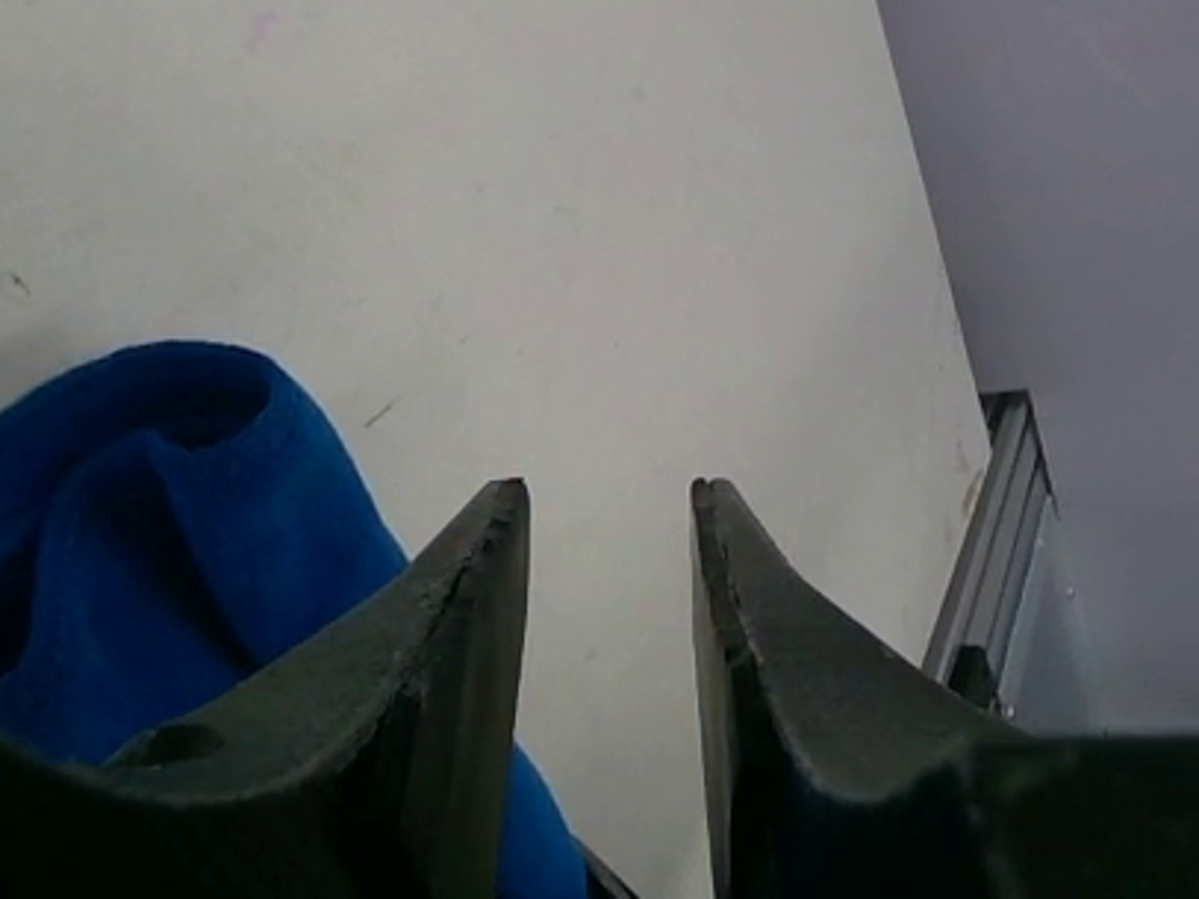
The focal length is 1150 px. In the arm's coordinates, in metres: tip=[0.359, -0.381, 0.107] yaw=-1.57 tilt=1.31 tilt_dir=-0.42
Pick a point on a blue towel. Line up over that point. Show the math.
Blue towel: at (163, 520)
Where the gripper would land: (153, 512)
Gap right in the image ≈ -0.022 m
Gap up in the image ≈ -0.003 m
Image right, in the arm's axes = (cos(yaw), sin(yaw)) = (cos(-1.57), sin(-1.57)) = (0.001, -1.000)
Image up, in the arm's axes = (-sin(yaw), cos(yaw)) = (1.000, 0.001)
Move = gap right · image right + gap up · image up = -0.022 · (0.001, -1.000) + (-0.003) · (1.000, 0.001) = (-0.003, 0.022) m
Target = tip + move = (0.359, -0.381) + (-0.003, 0.022) = (0.356, -0.359) m
Length of the move = √((-0.003)² + 0.022²) = 0.022 m
Lined up before moving (within 0.02 m)? 0.022 ≥ 0.02, so no
